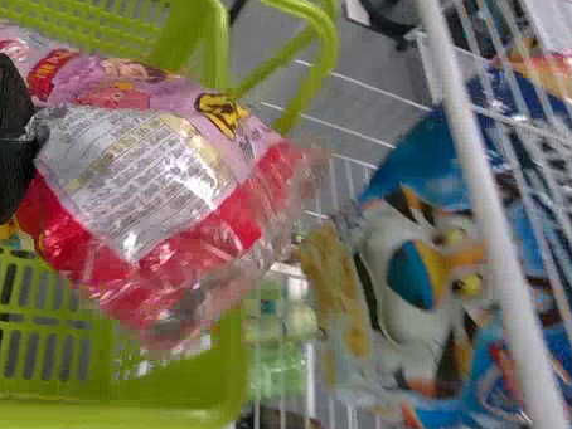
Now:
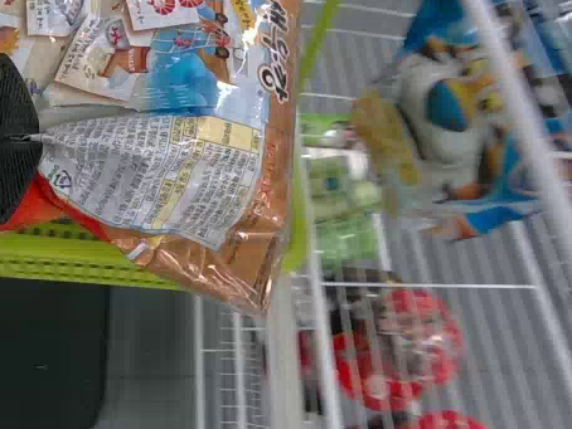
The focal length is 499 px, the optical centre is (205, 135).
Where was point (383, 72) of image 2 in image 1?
[345, 209]
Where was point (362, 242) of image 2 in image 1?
[289, 378]
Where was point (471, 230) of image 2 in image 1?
[418, 423]
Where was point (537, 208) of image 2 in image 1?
[504, 428]
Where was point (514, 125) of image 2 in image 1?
[533, 411]
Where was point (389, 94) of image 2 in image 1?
[349, 240]
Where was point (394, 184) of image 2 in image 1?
[338, 348]
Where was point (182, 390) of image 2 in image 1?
out of view
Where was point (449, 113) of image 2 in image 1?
[415, 285]
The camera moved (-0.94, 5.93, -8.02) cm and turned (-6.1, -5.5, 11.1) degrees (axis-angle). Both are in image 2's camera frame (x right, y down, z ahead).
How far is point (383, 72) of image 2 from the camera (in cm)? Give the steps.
Match in image 1: (345, 209)
Lens distortion: small
Without the rotation = (345, 209) rotated by (6.1, 5.5, -11.1) degrees = (404, 124)
Parallax in y = 124 - 72 = 52 px
Pixels from centre = 124 - 135 = -11 px
Depth = (focal length * move down - pixels from centre * move ahead) / parallax = (499 * 5.93 - (-11) * (-8.02)) / 52 = (2959.07 - 88.22) / 52 = 2870.85 / 52 = 55.2 cm
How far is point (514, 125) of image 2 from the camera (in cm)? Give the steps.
Match in image 1: (533, 411)
Lens distortion: small
Without the rotation = (533, 411) rotated by (6.1, 5.5, -11.1) degrees = (633, 290)
Parallax in y = 290 - 125 = 165 px
Pixels from centre = 290 - 135 = 155 px
Depth = (focal length * move down - pixels from centre * move ahead) / parallax = (499 * 5.93 - 155 * (-8.02)) / 165 = (2959.07 - (-1243.1)) / 165 = 4202.17 / 165 = 25.5 cm
